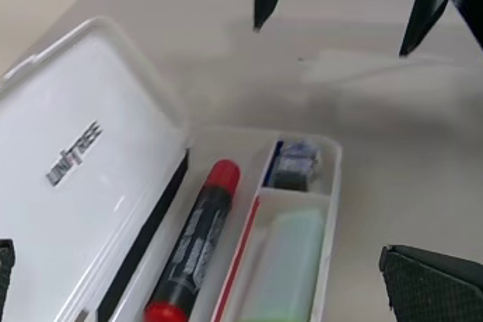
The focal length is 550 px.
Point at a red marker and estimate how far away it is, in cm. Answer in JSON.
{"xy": [167, 314], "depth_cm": 21.7}
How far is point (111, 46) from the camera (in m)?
0.30
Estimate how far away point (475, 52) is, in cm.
44.1
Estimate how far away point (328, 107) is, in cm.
38.3
